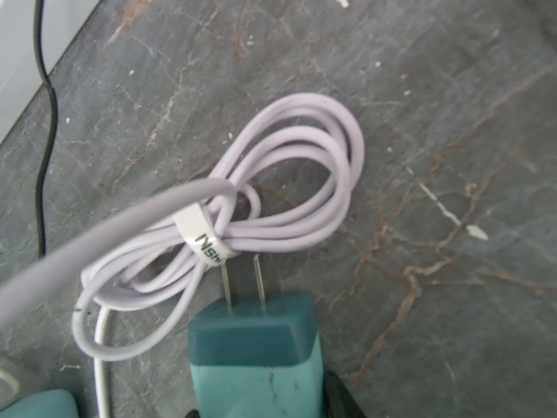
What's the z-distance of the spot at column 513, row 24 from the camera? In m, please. about 0.090 m
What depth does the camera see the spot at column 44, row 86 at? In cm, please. about 14.8 cm
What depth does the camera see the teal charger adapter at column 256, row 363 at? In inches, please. about 3.0 in
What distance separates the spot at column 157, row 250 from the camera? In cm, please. about 10.3 cm
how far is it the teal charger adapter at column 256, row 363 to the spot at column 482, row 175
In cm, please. about 9.3 cm
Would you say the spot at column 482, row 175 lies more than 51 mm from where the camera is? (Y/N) Y
